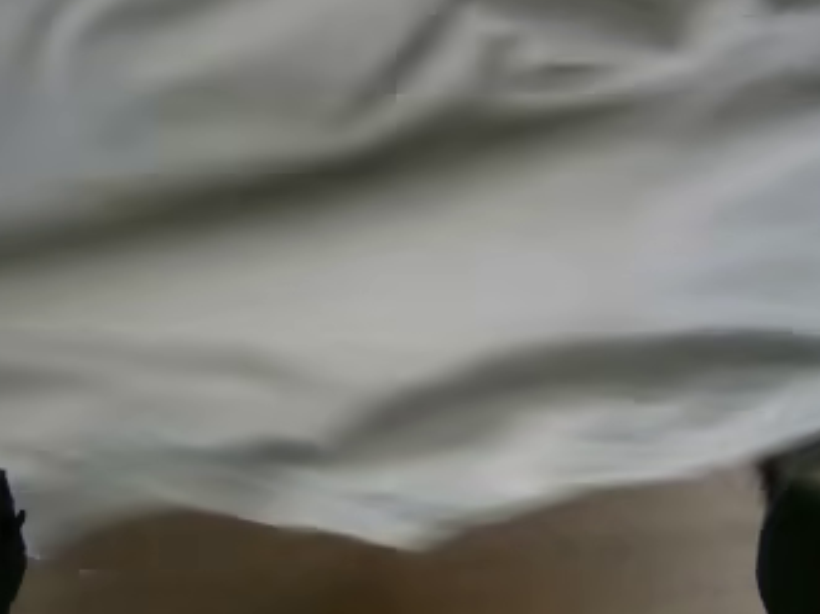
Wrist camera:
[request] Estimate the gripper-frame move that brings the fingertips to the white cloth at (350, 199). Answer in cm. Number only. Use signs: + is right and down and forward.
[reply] [-1.7, 5.5, 22.5]
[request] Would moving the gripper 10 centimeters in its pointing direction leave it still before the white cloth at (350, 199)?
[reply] Yes.
